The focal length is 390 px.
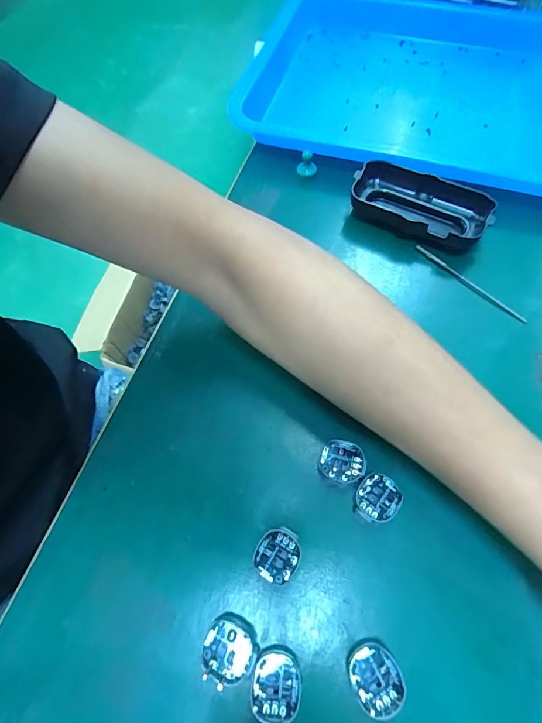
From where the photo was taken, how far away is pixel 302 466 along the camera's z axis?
0.812 feet

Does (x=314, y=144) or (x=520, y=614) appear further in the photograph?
(x=314, y=144)

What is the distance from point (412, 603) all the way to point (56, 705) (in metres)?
0.195

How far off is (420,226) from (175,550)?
288 mm

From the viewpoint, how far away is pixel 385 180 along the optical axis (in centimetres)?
32.9

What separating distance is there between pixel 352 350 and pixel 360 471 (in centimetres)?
8.9

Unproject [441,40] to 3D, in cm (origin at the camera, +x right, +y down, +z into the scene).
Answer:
(19.8, -37.3, 43.1)

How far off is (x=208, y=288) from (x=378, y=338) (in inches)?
3.73

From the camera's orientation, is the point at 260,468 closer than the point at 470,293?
Yes

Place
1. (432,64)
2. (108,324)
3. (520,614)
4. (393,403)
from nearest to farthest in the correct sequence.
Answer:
(393,403) → (520,614) → (432,64) → (108,324)

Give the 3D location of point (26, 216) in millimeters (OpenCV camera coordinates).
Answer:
(-119, -70, 184)

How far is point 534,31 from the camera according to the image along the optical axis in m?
0.398

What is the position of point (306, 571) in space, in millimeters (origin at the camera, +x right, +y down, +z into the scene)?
(20, 118, 224)

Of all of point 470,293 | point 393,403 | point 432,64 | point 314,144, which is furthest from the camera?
point 432,64

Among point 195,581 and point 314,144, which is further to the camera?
point 314,144

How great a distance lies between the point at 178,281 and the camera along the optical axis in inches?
8.47

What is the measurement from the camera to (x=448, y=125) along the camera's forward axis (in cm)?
37.5

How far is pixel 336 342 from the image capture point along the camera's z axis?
19.1cm

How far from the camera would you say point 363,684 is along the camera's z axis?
0.202 meters

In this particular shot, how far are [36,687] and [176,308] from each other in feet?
0.769

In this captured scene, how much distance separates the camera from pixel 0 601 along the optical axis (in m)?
0.391

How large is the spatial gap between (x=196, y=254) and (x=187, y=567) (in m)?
0.178

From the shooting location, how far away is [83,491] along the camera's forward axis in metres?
0.249
